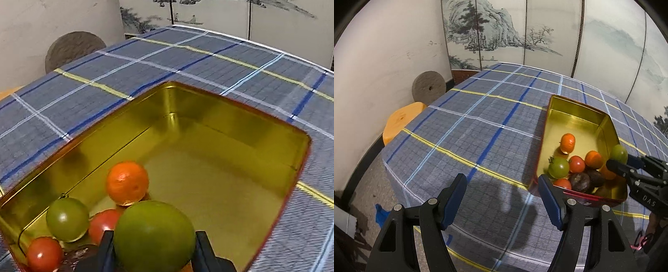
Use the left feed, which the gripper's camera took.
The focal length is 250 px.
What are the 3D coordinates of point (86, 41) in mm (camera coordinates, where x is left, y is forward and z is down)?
(527, 1539, -654)

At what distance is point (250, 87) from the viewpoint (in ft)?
1.208

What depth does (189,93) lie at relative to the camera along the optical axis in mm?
279

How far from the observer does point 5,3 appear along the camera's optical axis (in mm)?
1132

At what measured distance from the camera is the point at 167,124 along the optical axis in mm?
300

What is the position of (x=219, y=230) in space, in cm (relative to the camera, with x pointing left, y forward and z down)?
(-4.4, 18.9, 7.5)

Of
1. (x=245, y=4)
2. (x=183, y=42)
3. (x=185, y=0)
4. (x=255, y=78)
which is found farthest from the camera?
(x=185, y=0)

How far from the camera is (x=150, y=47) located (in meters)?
0.534

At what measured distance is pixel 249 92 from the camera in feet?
1.174

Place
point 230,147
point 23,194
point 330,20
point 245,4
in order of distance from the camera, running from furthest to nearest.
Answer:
point 245,4 > point 330,20 > point 230,147 > point 23,194

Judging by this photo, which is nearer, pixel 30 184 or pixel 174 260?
pixel 174 260

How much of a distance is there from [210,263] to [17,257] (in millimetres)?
133

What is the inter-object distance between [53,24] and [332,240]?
5.698ft

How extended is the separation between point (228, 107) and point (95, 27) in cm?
165.4

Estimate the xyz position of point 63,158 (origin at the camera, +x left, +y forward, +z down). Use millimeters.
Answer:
(93, 210, 18)

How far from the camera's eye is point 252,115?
0.785ft

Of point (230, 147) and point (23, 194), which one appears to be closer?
point (23, 194)

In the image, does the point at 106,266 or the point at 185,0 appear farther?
the point at 185,0

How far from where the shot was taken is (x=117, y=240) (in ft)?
0.321

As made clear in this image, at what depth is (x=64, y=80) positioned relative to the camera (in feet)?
1.457

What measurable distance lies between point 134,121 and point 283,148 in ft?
0.524

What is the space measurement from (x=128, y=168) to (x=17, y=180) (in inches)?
6.02

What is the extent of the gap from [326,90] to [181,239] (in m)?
0.406
